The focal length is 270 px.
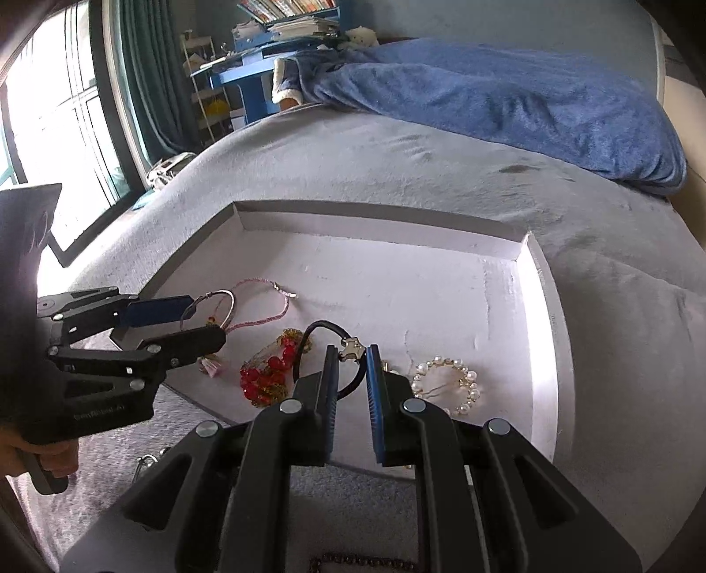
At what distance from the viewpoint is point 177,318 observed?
6.56 inches

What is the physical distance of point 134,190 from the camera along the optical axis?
141.8 cm

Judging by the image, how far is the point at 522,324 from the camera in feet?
0.538

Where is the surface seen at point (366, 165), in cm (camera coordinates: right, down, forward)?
(2.6, -18.6, 38.0)

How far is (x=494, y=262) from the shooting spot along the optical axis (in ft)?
0.676

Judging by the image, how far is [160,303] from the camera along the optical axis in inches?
6.08

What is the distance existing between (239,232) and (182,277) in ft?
0.285

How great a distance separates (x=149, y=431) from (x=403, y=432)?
17.3 cm

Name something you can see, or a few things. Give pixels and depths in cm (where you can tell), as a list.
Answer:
- shallow white tray (375, 225): 23.0 cm
- pearl bracelet (472, 377)
- silver bangle (230, 304)
- pink cord bracelet (260, 281)
- black hair tie (324, 325)

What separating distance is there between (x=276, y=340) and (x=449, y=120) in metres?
0.735

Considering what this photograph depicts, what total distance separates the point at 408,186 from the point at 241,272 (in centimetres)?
23.1

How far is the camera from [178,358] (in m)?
0.119

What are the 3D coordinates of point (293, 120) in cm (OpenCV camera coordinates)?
(-14.9, -45.0, 61.4)

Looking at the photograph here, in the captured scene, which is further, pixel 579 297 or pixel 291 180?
pixel 291 180

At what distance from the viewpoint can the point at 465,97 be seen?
1.828 feet

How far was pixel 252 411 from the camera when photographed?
142 mm

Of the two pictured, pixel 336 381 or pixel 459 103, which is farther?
pixel 459 103

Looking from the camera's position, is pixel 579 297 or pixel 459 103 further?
pixel 459 103
